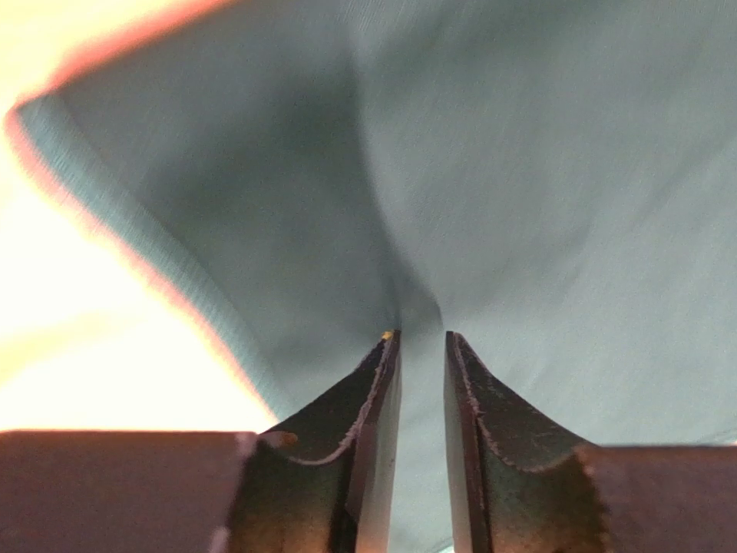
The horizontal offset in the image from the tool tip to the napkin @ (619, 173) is 55 millimeters to the right.
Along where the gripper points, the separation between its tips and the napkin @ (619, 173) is 33 millimeters.
